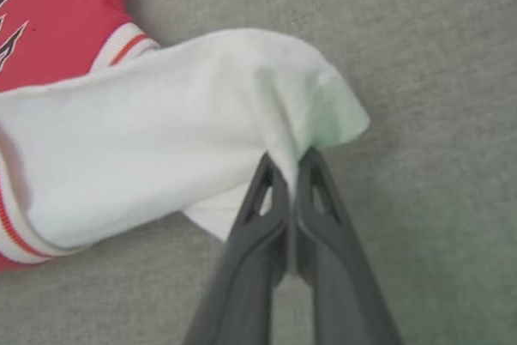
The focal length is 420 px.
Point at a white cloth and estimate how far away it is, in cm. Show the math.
Location: (133, 142)
Opposite edges: (153, 52), (197, 223)
Apparent size = √((197 - 153)² + (223 - 52)²) = 177 px
Actual size ≈ 5.3 cm
Distance = focal length · actual size / apparent size = 420 · 5.3 / 177 = 12.6 cm
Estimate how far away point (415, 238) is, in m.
0.108
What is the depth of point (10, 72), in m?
0.206
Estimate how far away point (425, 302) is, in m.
0.103
